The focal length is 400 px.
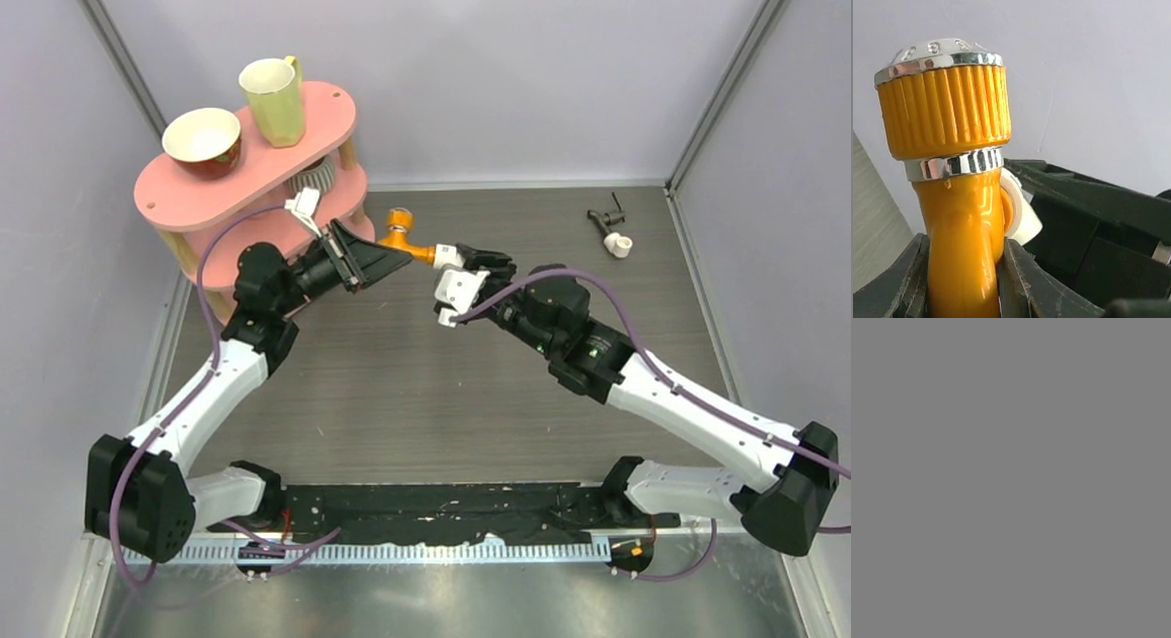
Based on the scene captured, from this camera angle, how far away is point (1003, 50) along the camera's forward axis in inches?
29.68

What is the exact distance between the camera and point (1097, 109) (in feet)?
2.509

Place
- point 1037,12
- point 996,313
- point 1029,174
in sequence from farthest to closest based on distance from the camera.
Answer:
point 1037,12 > point 1029,174 > point 996,313

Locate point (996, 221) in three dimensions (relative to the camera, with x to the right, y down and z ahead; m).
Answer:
(-0.005, 0.018, 0.117)

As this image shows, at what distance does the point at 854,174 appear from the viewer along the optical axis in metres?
0.700

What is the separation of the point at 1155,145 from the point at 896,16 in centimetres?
54.3

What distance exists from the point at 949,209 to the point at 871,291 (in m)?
0.032

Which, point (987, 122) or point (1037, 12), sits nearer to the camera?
point (987, 122)

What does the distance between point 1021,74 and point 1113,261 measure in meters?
0.576

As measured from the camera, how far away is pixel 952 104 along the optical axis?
4.21 inches

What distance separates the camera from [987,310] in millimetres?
103

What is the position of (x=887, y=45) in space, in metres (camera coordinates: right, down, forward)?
(-0.239, -0.218, 0.764)

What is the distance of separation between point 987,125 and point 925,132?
0.017 m

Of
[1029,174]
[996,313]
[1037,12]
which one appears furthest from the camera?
[1037,12]

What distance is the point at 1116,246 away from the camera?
22.9cm

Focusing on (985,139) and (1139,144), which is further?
(1139,144)

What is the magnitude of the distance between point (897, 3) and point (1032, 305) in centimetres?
77.2

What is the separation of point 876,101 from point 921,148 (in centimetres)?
73.5

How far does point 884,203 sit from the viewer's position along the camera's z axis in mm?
754

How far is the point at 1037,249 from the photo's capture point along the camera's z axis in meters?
0.239

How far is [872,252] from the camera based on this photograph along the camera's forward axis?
25.49 inches

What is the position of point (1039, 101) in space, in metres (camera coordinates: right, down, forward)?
(0.051, -0.106, 0.768)

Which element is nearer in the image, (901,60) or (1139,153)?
(901,60)
